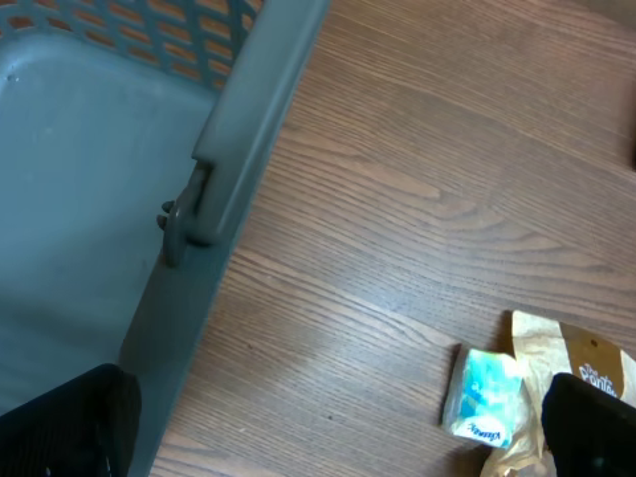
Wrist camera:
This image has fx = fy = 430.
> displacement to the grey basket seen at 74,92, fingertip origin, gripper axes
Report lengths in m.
Left by 0.214 m; up by 0.027 m; forward by 0.295 m.
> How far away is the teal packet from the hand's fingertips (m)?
Roughly 0.298 m.
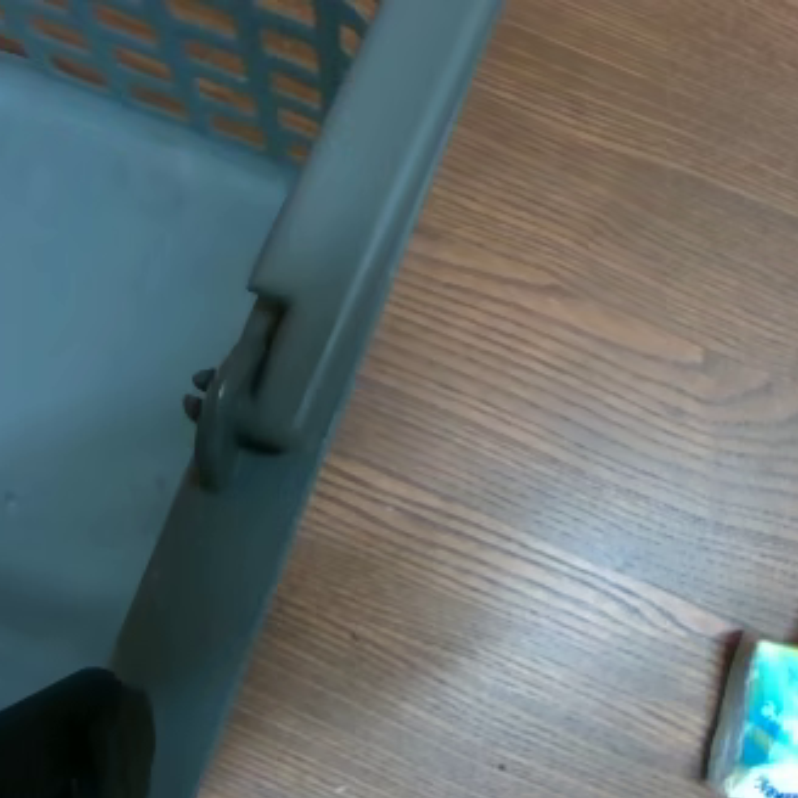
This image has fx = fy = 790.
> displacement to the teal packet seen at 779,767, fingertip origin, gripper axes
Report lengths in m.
Right by 0.118 m; down by 0.211 m; forward by 0.179 m.
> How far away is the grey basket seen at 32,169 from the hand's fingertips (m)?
Roughly 0.365 m.
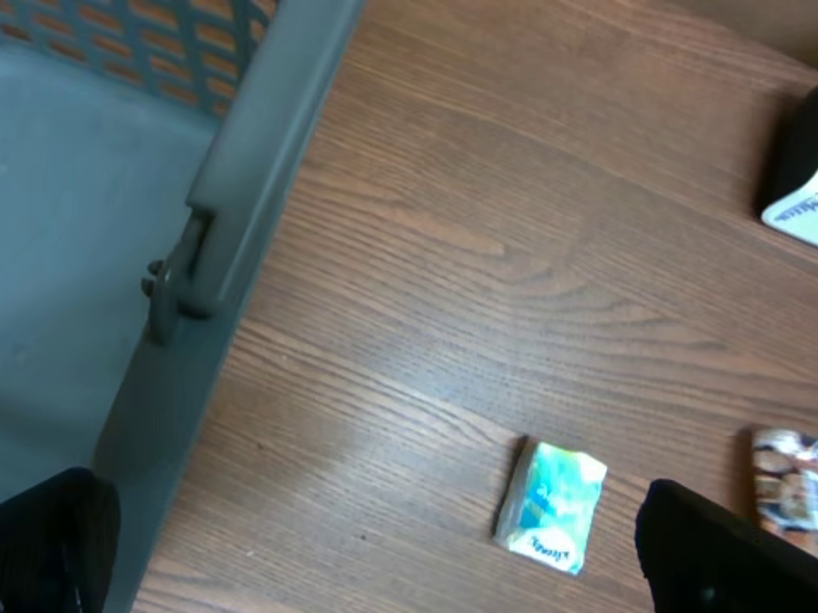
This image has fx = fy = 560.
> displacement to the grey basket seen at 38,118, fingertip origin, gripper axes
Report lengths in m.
Left by 0.230 m; up by 0.024 m; forward by 0.326 m.
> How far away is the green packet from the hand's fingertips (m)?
Roughly 0.294 m.
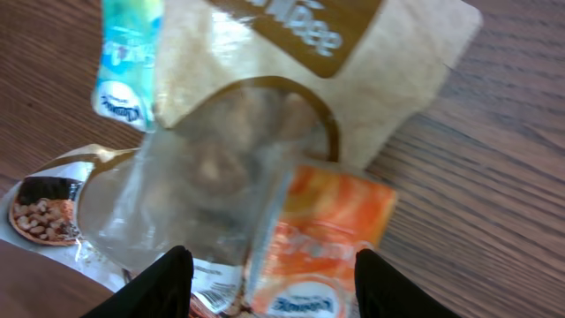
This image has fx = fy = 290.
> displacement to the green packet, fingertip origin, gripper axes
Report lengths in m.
Left by 0.078 m; up by 0.076 m; forward by 0.094 m.
